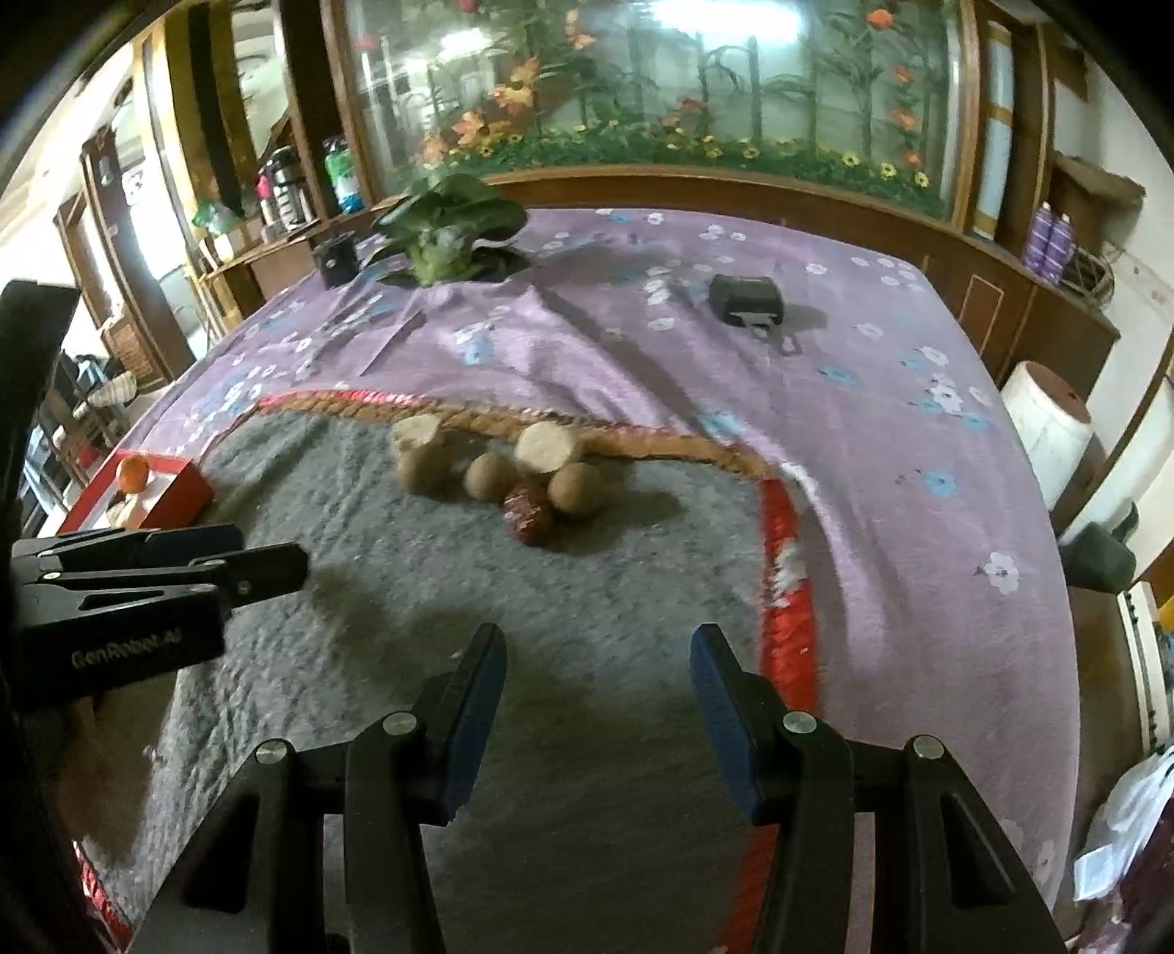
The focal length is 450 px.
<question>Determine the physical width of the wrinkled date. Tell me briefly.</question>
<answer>It's about 0.8 inches across.</answer>
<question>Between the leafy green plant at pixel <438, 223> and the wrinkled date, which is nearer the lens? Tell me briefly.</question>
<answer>Looks like the wrinkled date.</answer>
